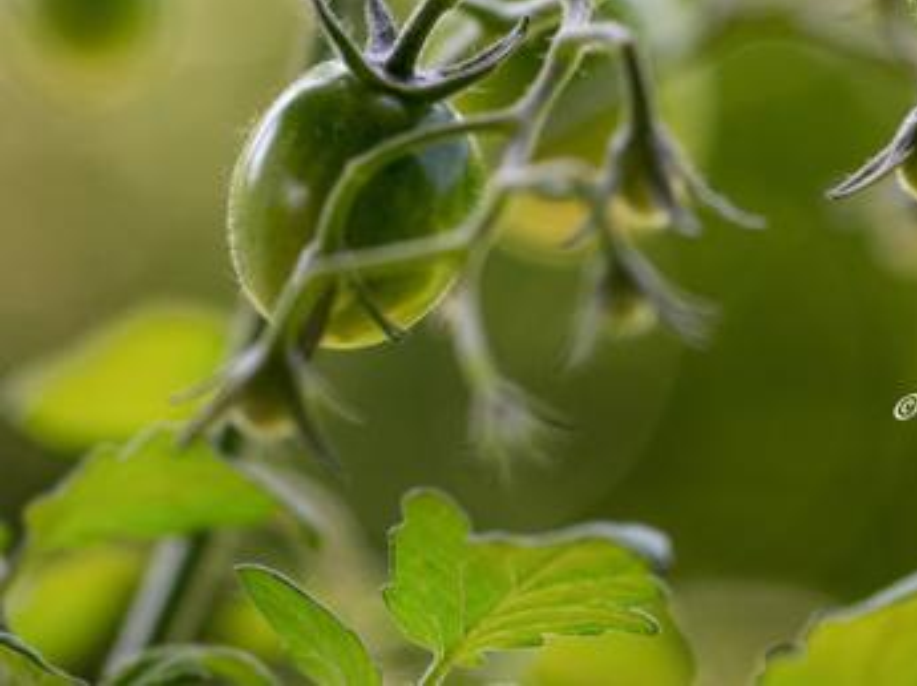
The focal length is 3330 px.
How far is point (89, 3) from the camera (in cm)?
48.4
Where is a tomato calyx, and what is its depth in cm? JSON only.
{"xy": [386, 43], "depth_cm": 30.0}
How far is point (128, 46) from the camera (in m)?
0.488
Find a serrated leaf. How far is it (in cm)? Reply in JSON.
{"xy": [509, 586], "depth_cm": 30.3}
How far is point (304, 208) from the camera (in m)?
0.297
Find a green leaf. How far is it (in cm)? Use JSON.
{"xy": [144, 495], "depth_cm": 33.7}
